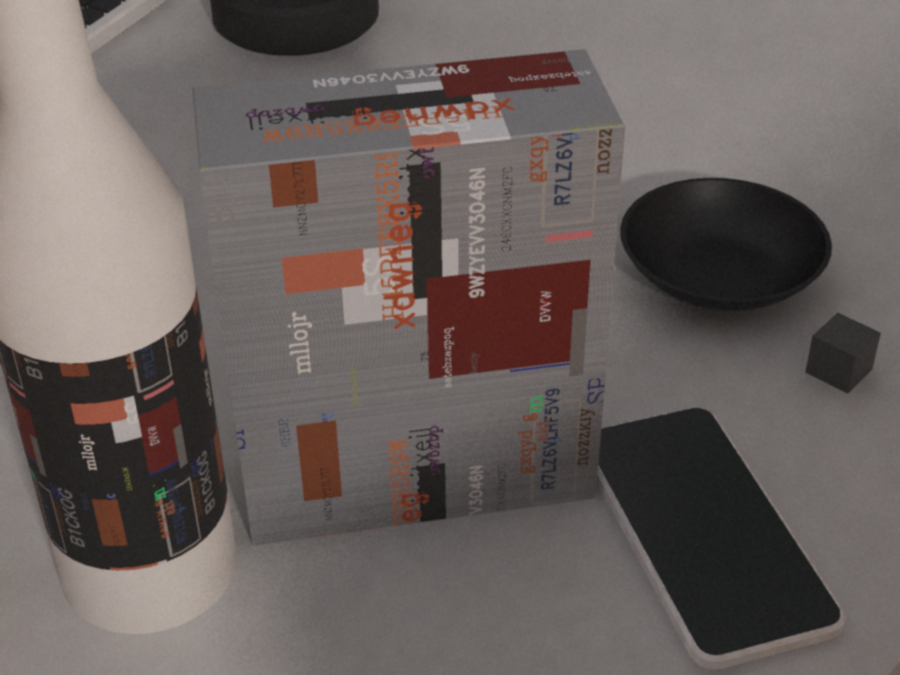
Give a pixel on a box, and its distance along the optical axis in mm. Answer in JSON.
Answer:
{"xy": [413, 287], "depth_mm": 571}

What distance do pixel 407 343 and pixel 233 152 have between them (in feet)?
0.361

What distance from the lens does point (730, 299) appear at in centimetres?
73.6

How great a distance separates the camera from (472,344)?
0.595 meters

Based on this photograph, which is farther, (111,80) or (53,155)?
(111,80)

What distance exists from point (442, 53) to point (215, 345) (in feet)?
1.055

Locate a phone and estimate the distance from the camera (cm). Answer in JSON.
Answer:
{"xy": [712, 540], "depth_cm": 63.7}

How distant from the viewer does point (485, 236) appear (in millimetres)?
561

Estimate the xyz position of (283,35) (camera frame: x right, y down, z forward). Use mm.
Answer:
(-110, -200, 968)

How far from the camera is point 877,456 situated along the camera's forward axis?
68.8cm

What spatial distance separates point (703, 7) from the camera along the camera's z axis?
3.379ft

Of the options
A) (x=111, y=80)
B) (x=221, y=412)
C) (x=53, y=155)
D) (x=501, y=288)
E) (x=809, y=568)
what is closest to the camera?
(x=53, y=155)

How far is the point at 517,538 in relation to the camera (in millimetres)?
650

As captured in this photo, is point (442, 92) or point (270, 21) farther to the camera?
point (270, 21)

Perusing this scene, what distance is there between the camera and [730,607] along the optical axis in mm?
609

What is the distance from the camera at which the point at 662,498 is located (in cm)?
65.7

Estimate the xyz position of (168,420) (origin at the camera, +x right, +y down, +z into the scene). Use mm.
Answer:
(-105, 31, 548)

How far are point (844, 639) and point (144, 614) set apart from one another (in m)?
0.289

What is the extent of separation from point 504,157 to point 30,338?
0.182 m
